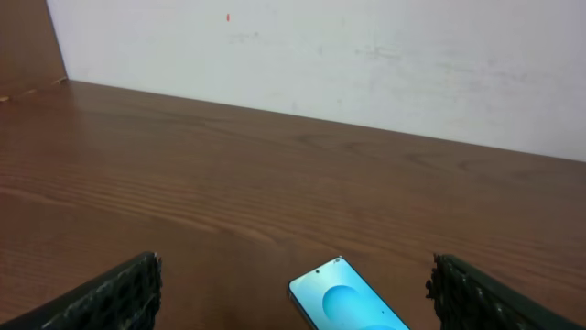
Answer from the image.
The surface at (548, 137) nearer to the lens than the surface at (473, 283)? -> no
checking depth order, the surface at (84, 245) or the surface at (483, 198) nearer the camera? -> surface at (84, 245)
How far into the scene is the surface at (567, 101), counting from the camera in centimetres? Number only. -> 55.2
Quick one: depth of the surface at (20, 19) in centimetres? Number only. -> 52.0
